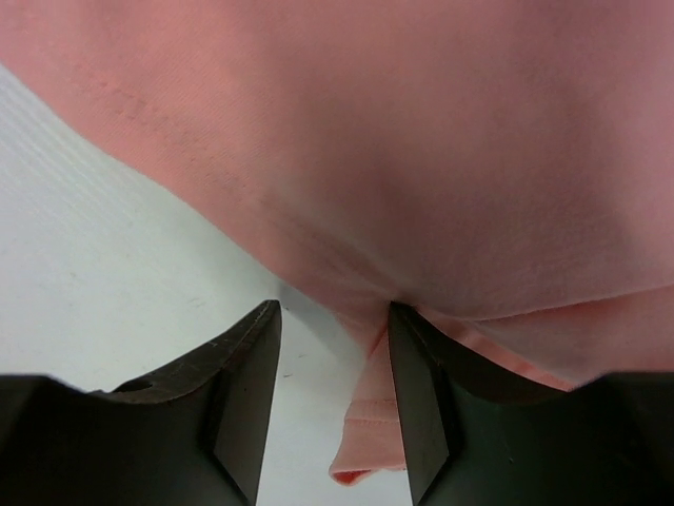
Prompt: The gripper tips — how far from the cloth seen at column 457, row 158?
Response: About 3 in.

